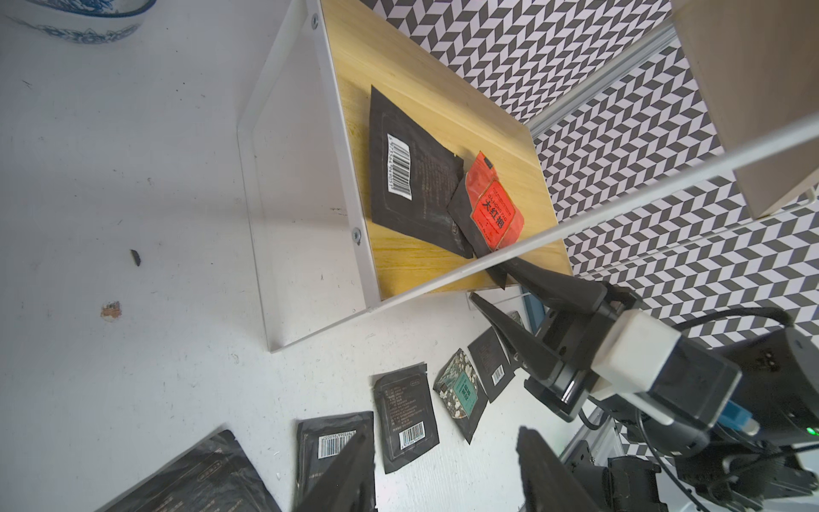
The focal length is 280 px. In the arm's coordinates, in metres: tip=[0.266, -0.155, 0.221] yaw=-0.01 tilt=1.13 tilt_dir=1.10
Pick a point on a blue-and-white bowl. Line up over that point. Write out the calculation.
Blue-and-white bowl: at (86, 22)
Where the gripper would land: (251, 430)
Offset right in the picture ≈ -0.173 m
Offset up in the picture ≈ 0.234 m
Picture right, in the arm's axes = (cos(yaw), sin(yaw)) = (cos(-0.01), sin(-0.01)) = (1.000, -0.010)
Picture up, in the arm's axes = (-sin(yaw), cos(yaw)) = (0.010, 1.000)
Move = offset right * picture right + offset up * picture up = -0.173 * (1.000, -0.010) + 0.234 * (0.010, 1.000) = (-0.171, 0.236) m
Target = tip + move = (0.266, -0.155) + (-0.171, 0.236) = (0.095, 0.081) m
Distance to move = sqrt((-0.171)^2 + 0.236^2) = 0.291 m
Lined up before moving (within 0.02 m)? 0.291 >= 0.02, so no
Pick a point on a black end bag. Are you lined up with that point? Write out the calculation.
Black end bag: at (416, 171)
Where the gripper would land: (251, 430)
Offset right in the picture ≈ 0.015 m
Offset up in the picture ≈ 0.138 m
Picture right, in the arm's axes = (cos(yaw), sin(yaw)) = (cos(-0.01), sin(-0.01)) = (1.000, -0.010)
Picture up, in the arm's axes = (-sin(yaw), cos(yaw)) = (0.010, 1.000)
Move = offset right * picture right + offset up * picture up = 0.015 * (1.000, -0.010) + 0.138 * (0.010, 1.000) = (0.016, 0.138) m
Target = tip + move = (0.266, -0.155) + (0.016, 0.138) = (0.282, -0.017) m
Distance to move = sqrt(0.016^2 + 0.138^2) = 0.139 m
Lined up (within 0.02 m)? 0.139 >= 0.02, so no
